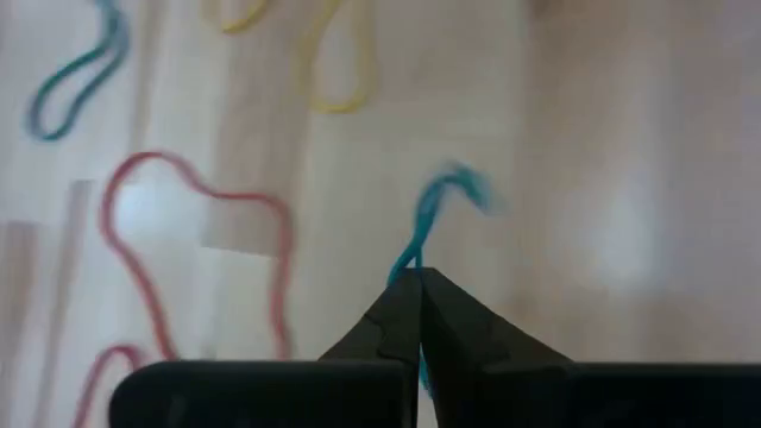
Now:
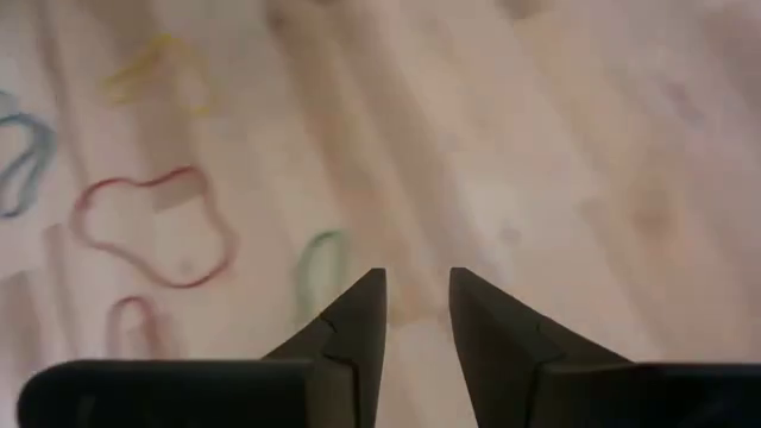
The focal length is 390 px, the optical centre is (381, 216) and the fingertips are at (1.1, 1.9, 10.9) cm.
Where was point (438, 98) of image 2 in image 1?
out of view
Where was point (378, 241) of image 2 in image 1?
out of view
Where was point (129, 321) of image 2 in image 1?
[109, 381]
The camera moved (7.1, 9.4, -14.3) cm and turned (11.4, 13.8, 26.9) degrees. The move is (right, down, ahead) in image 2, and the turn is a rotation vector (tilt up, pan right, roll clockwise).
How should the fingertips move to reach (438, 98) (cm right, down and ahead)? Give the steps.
Match in image 1: out of view, so can't triangulate
Depth by eye ≈ 29.1 cm
Right of the camera = (x − centre x) × depth / focal length = (438 − 381) × 29.1 / 390 = 4.3 cm
Down from the camera = (y − centre y) × depth / focal length = (98 − 216) × 29.1 / 390 = -8.8 cm
Offset = (right, down, depth) − fingertips = (4.3, -8.8, 29.1) − (1.1, 1.9, 10.9) = (3.2, -10.7, 18.2) cm
Between the fingers? no
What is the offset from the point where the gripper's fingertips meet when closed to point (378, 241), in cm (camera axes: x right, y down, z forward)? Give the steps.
Match in image 1: out of view, so can't triangulate
Depth by eye ≈ 27.2 cm
Right of the camera = (x − centre x) × depth / focal length = (378 − 381) × 27.2 / 390 = -0.2 cm
Down from the camera = (y − centre y) × depth / focal length = (241 − 216) × 27.2 / 390 = 1.7 cm
Offset = (right, down, depth) − fingertips = (-0.2, 1.7, 27.2) − (1.1, 1.9, 10.9) = (-1.3, -0.2, 16.3) cm
Between the fingers? no
